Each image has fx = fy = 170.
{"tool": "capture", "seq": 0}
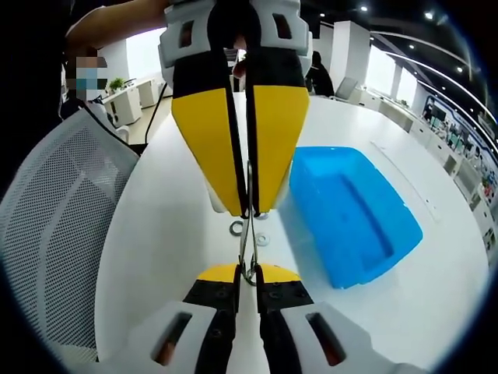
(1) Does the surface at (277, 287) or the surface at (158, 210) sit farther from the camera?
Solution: surface at (158, 210)
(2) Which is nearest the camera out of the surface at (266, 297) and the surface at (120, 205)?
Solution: surface at (266, 297)
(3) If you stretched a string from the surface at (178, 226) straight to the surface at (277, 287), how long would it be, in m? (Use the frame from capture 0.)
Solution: 0.135
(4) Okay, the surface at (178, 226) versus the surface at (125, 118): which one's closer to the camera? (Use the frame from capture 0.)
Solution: surface at (178, 226)
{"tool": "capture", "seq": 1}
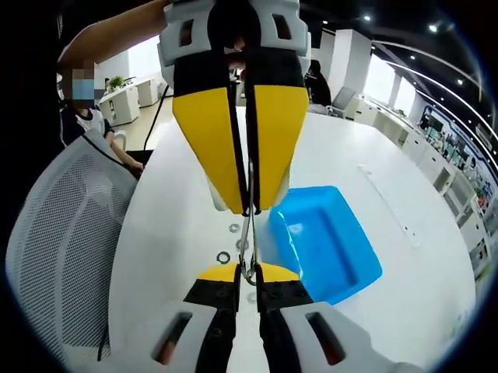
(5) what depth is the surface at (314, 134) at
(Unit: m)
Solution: 0.525
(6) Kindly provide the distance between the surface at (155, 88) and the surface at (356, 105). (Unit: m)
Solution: 4.480
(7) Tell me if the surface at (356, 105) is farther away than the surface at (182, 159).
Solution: Yes
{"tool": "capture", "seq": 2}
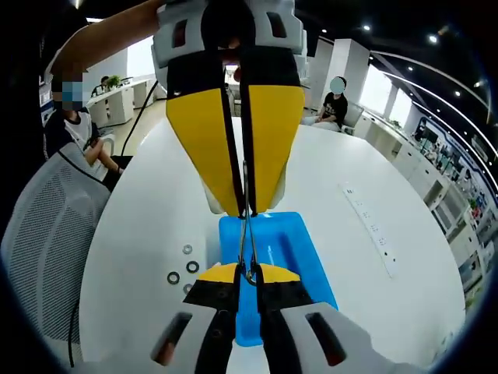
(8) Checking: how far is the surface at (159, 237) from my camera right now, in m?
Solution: 0.230
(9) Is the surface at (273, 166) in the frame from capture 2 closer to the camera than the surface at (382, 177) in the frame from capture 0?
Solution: Yes
